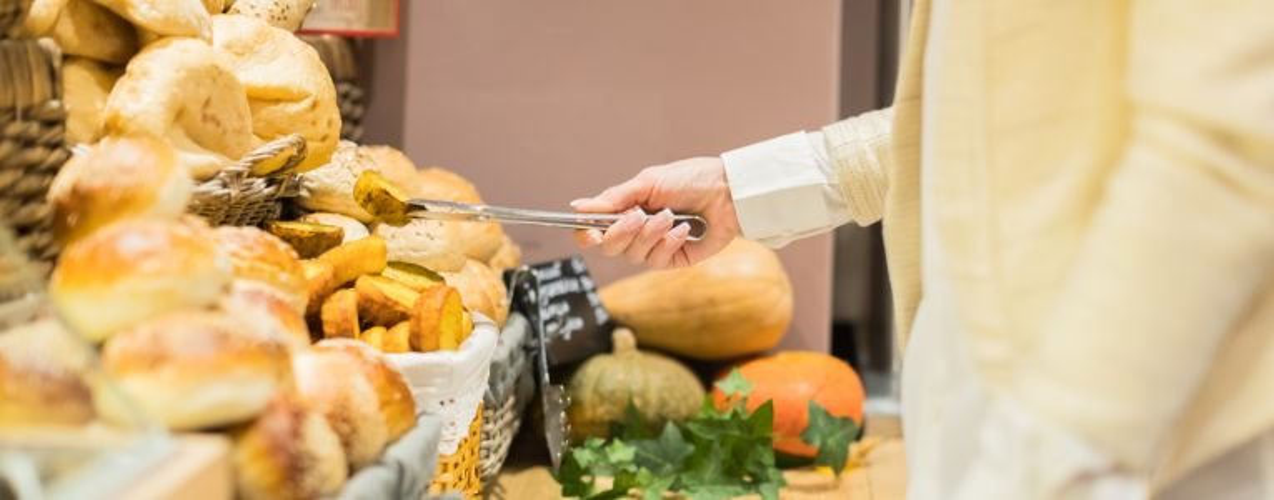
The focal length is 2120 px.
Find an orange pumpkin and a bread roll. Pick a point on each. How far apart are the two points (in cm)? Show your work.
Orange pumpkin: at (798, 394), depth ≈ 184.7 cm
Bread roll: at (194, 370), depth ≈ 99.1 cm
Offset across the image ≈ 35.5 cm
Depth offset = 184.7 - 99.1 = 85.6 cm
Total distance = √(offset across the image² + depth offset²) = √(35.5² + 85.6²) = 92.7 cm
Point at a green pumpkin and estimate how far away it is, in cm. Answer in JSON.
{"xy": [632, 384], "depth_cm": 180.1}
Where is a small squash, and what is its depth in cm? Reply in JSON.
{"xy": [708, 304], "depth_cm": 187.9}
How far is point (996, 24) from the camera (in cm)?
104.3
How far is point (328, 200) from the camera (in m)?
1.533
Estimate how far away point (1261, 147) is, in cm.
100.6
